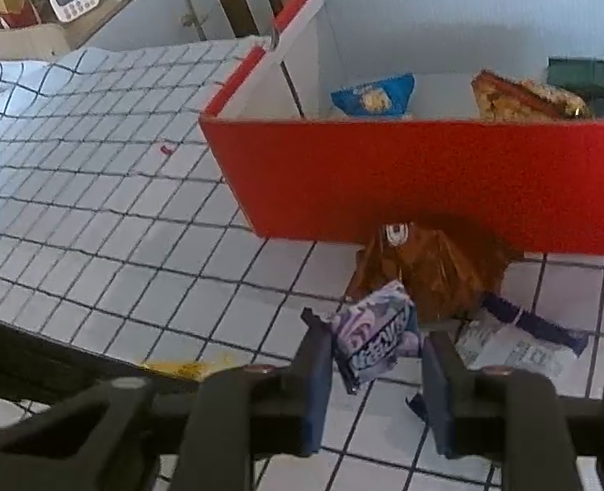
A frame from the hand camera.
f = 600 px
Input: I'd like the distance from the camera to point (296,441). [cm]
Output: 9.4
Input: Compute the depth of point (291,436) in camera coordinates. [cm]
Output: 9.4
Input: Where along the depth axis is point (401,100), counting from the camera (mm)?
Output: 462
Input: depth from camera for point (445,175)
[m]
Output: 0.315
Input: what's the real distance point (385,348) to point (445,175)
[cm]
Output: 18.7
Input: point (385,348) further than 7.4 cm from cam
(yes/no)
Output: Yes.
